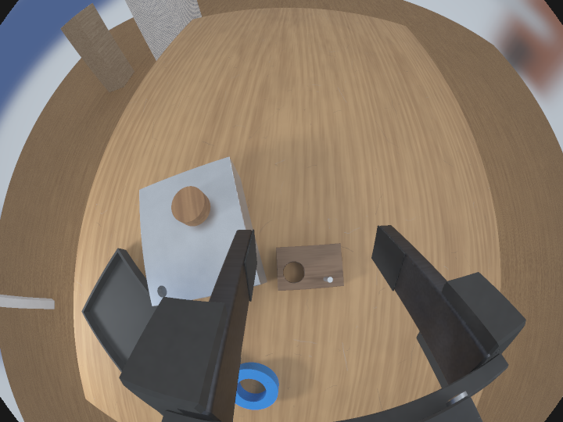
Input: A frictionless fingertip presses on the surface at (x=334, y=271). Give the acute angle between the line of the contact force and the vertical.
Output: about 0 degrees
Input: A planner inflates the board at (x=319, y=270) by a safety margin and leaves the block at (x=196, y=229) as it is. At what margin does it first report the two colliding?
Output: about 1 centimeter
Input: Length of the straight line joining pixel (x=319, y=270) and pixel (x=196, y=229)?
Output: about 12 centimeters
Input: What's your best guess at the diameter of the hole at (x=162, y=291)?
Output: about 1 centimeter
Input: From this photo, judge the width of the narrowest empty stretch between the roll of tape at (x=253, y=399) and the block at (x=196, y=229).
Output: about 8 centimeters
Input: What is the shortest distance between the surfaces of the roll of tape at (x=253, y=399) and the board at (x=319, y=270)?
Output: about 9 centimeters
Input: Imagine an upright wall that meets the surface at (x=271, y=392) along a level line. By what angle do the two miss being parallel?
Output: about 90 degrees
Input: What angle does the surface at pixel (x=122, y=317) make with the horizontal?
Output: about 0 degrees
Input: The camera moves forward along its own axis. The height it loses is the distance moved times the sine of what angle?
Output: about 73 degrees
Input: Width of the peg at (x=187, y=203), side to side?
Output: about 3 centimeters
